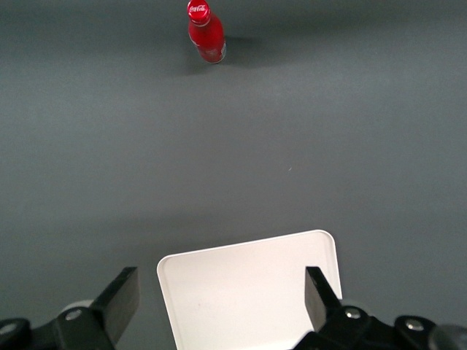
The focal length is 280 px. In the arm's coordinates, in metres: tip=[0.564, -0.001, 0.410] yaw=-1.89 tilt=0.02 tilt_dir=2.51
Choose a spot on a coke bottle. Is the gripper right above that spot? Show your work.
Coke bottle: at (205, 25)
Where the gripper would land: (234, 171)
Offset right in the picture ~ -0.031 m
Offset up in the picture ~ 0.225 m
Picture right, in the arm's axes = (cos(yaw), sin(yaw)) = (cos(-1.89), sin(-1.89)) = (-0.314, -0.949)
Picture up, in the arm's axes = (-sin(yaw), cos(yaw)) = (0.949, -0.314)
Move = offset right * picture right + offset up * picture up = -0.031 * (-0.314, -0.949) + 0.225 * (0.949, -0.314) = (0.223, -0.041) m
Target = tip + move = (0.564, -0.001) + (0.223, -0.041) = (0.787, -0.042) m
Distance to move = sqrt(0.223**2 + (-0.041)**2) = 0.227 m
Lined up (within 0.02 m)? 0.227 >= 0.02, so no
